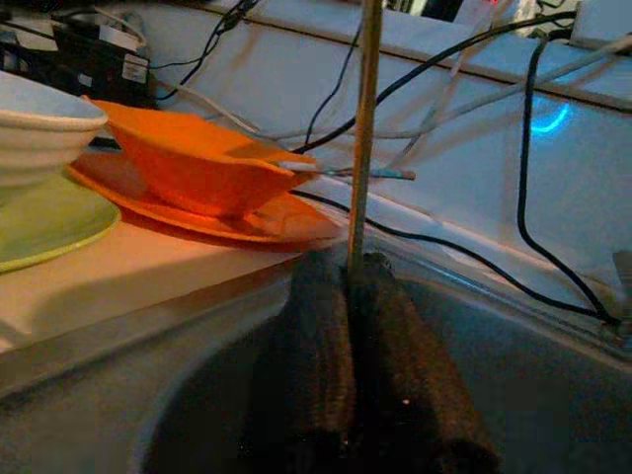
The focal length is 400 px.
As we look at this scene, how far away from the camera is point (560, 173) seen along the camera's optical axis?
40.3cm

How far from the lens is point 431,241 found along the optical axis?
0.46 metres

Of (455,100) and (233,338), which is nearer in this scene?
(233,338)

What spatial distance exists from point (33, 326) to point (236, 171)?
6.05 inches

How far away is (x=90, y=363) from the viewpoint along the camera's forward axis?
0.14 m

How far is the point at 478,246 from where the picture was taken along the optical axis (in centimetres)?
44.3

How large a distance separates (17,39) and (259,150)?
396mm

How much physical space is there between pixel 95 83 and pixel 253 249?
1.374ft

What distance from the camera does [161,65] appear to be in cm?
62.2

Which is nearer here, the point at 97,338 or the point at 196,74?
the point at 97,338

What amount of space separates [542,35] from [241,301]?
0.40 m

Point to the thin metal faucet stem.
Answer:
(364, 119)

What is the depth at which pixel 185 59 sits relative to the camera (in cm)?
60.4

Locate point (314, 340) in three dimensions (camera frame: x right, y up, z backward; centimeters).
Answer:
(0.0, -1.7, -6.2)

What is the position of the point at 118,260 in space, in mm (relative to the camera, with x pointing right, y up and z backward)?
(-111, -17, -222)

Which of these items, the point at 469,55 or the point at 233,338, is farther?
the point at 469,55

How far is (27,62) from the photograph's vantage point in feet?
1.78

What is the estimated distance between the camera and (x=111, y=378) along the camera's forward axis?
0.14m
